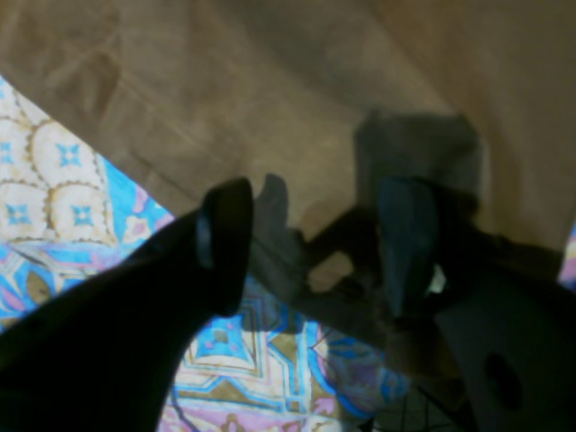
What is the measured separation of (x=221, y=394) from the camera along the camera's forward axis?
0.185 metres

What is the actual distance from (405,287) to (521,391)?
0.098ft

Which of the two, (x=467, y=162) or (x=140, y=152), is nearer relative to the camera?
(x=467, y=162)

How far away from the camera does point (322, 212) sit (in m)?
0.142

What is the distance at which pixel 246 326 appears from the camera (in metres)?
0.169

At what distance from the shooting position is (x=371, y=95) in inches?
5.03

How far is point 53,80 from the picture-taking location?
0.152m

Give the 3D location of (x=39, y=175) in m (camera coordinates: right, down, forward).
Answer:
(-0.116, -0.019, 0.168)

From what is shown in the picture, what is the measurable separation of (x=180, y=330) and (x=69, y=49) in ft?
0.433

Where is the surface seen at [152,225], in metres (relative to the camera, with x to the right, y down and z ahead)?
(-0.063, 0.005, 0.164)

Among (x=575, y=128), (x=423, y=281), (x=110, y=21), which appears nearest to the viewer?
(x=423, y=281)

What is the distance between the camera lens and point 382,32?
0.119 m

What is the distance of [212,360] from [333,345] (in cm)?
6.6

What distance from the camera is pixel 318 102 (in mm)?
133

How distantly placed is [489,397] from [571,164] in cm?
9.6

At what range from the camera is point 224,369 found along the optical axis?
180 mm

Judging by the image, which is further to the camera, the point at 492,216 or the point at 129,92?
the point at 129,92

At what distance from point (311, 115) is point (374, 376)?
0.434 feet

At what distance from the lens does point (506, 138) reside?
111 mm

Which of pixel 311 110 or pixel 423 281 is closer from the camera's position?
pixel 423 281

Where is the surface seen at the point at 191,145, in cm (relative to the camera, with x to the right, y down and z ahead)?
(-4.1, -3.0, 14.7)

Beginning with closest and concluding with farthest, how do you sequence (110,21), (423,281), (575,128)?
(423,281)
(575,128)
(110,21)

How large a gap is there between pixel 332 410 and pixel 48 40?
21.8cm
